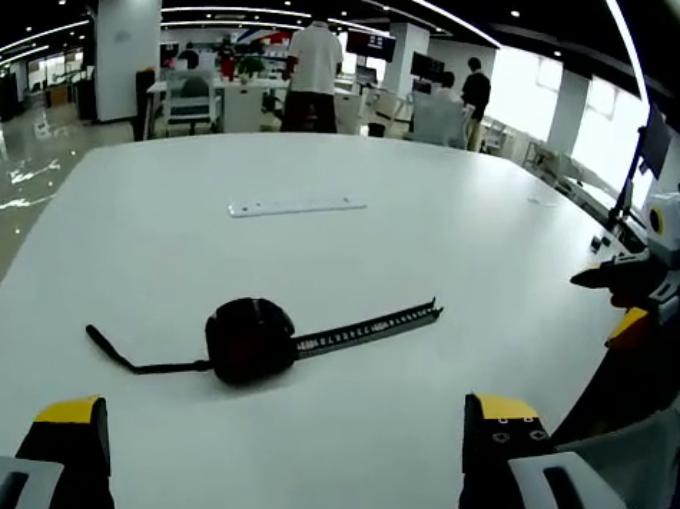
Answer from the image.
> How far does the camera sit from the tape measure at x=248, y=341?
0.26 m
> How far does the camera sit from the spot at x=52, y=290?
0.29 m
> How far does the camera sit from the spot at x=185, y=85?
2.38 m
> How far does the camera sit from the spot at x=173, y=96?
2.38 m
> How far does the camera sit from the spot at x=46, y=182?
2.12 m
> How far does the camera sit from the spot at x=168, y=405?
0.24 m
